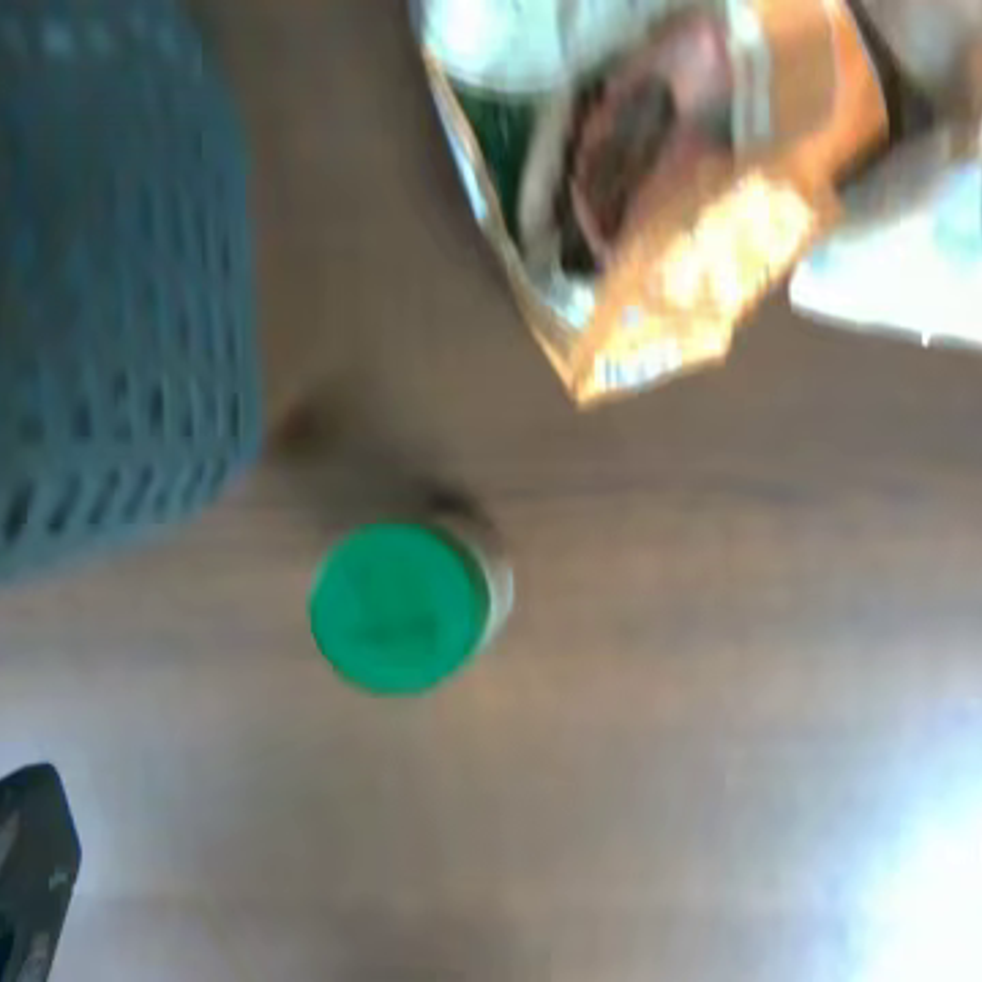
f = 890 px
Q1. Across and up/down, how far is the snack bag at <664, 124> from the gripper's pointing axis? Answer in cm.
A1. 3.1 right, 6.2 up

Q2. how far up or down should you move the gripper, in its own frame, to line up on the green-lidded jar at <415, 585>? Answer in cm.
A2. 9.8 down

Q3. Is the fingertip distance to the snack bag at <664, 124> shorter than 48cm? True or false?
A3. true

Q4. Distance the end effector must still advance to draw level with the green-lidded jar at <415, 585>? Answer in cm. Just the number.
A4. 21.1

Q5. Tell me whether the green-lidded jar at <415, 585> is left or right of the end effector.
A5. left

